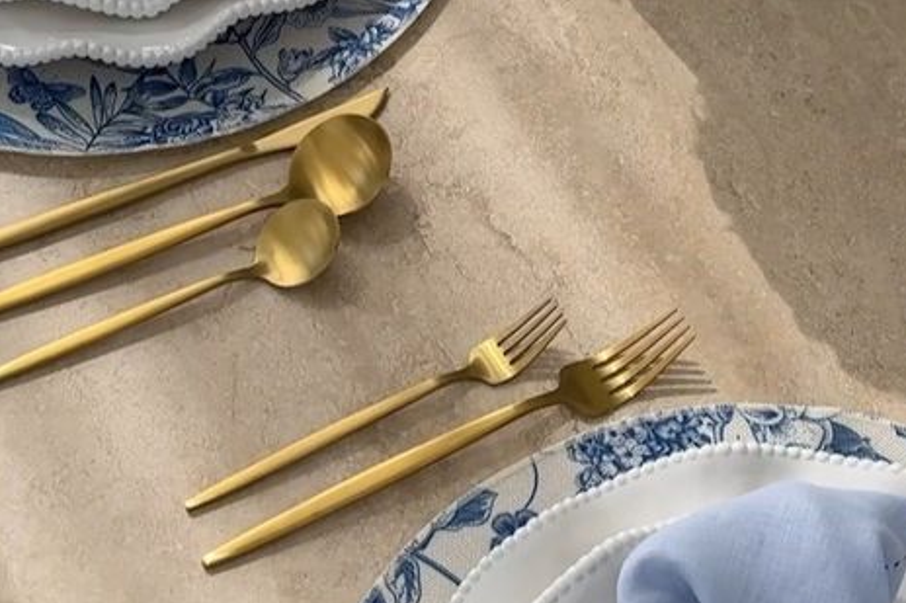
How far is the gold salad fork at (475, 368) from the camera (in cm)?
79.2
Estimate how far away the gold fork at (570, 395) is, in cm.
78.7
